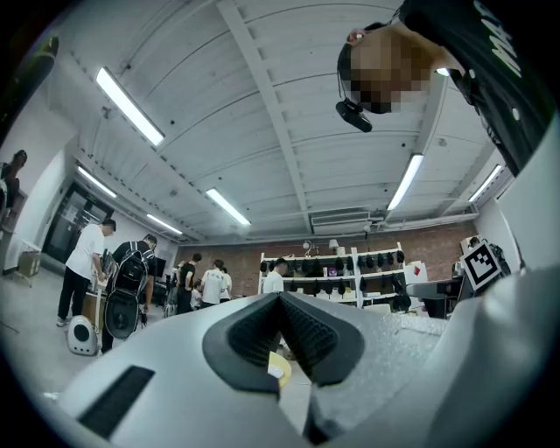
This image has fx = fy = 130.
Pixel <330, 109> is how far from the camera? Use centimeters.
Roughly 117.7 centimeters.
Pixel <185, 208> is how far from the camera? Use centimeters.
Roughly 320.3 centimeters.
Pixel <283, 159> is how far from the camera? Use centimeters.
Roughly 187.0 centimeters.
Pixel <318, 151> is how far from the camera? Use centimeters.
Roughly 171.0 centimeters.
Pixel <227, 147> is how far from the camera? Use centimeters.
Roughly 169.1 centimeters.
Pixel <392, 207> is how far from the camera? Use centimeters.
Roughly 210.0 centimeters.
